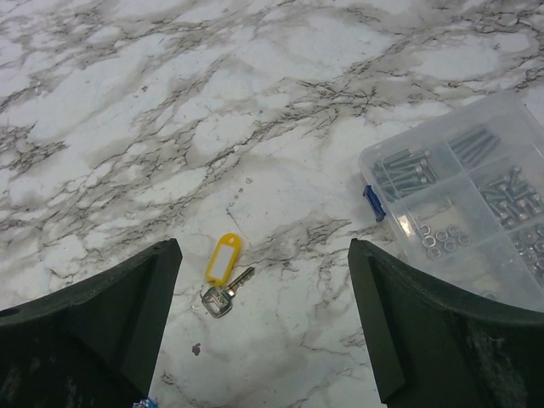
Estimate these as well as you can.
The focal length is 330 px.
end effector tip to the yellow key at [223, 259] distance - 152 mm
